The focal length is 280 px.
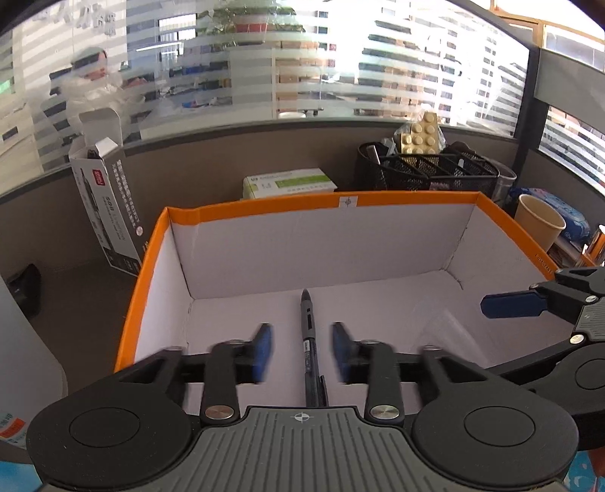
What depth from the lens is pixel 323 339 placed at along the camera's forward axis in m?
0.23

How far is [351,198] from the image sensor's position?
21.6 centimetres

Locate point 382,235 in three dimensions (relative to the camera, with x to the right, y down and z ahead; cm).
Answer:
(7.1, -2.4, 24.6)

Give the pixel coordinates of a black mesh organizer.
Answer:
(427,170)

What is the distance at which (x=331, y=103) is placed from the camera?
0.29m

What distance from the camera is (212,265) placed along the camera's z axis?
0.23 metres

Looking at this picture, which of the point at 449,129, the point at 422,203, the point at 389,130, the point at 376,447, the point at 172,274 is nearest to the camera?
the point at 376,447

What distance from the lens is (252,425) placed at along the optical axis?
0.175 feet

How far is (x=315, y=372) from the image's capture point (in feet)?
0.65

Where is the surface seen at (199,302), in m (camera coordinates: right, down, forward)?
(-0.100, 0.039, 0.255)

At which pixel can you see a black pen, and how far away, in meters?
[308,333], 0.224 meters

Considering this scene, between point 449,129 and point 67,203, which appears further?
point 449,129

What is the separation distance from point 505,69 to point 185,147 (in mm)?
520

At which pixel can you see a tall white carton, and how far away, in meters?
(106, 212), 0.218 meters

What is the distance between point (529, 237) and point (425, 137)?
8.52 inches

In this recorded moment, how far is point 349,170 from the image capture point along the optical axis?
1.131 ft

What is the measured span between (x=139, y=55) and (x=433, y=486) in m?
0.34

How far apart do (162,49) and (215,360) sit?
0.928ft

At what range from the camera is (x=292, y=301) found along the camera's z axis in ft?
0.86

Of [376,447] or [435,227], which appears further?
[435,227]

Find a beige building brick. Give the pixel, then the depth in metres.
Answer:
(420, 138), 0.331 metres

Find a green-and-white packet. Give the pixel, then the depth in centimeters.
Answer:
(289,186), 29.7 centimeters
